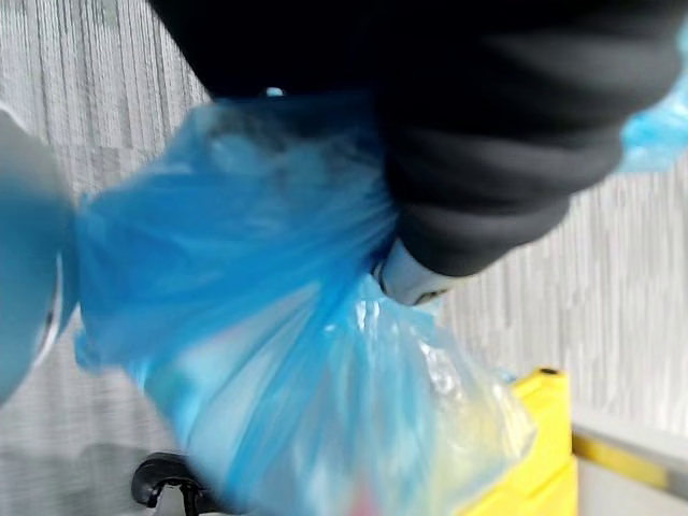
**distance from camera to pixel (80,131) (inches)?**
18.4 inches.

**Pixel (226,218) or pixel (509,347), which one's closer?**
It looks like pixel (226,218) is nearer.

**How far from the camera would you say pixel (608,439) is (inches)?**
About 15.4 inches.

